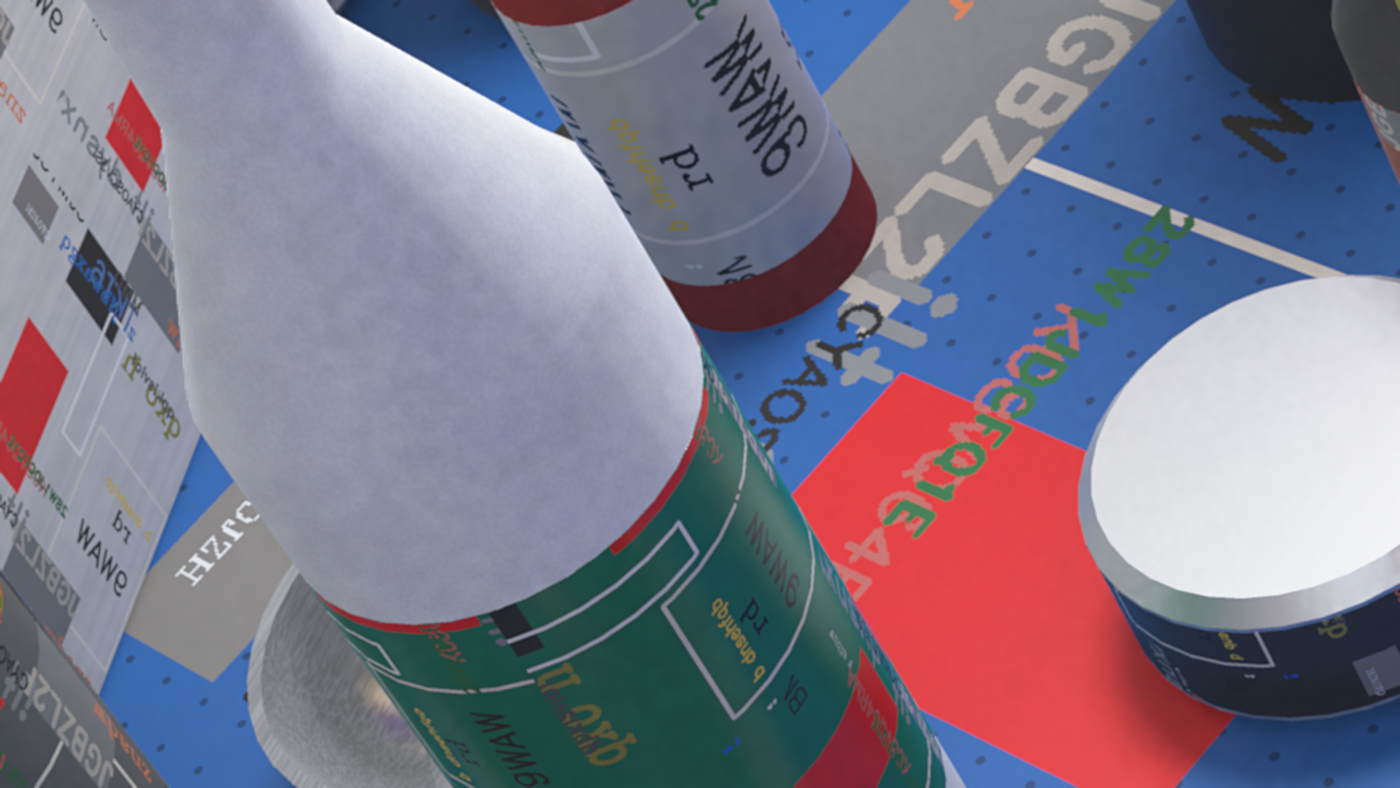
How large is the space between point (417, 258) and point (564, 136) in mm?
354

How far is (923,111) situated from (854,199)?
38 millimetres

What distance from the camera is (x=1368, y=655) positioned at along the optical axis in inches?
34.53

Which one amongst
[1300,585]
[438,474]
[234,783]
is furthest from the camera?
[234,783]

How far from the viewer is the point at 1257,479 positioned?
892mm

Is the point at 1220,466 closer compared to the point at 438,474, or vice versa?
the point at 438,474

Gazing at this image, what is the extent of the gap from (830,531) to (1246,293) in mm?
96

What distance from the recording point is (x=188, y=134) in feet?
2.42

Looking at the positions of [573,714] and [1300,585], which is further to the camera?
[1300,585]

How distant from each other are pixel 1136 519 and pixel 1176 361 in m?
0.04

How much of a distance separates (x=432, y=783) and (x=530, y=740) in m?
0.17

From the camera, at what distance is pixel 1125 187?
1012 mm

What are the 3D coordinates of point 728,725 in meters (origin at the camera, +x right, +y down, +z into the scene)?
(0.005, 0.055, 0.809)

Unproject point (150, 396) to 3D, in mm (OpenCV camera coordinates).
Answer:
(-119, 1, 1062)

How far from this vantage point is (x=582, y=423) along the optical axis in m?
0.76

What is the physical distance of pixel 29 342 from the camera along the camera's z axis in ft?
3.35

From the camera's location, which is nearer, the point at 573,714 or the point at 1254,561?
the point at 573,714

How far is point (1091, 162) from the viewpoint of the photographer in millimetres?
1021

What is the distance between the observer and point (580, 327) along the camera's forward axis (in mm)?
759

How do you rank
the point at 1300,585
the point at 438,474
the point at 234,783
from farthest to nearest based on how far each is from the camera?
1. the point at 234,783
2. the point at 1300,585
3. the point at 438,474

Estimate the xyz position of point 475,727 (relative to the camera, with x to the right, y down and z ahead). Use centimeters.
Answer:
(-3.7, 5.5, 80.3)

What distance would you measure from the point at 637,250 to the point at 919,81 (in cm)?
28.8

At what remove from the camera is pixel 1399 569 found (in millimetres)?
868
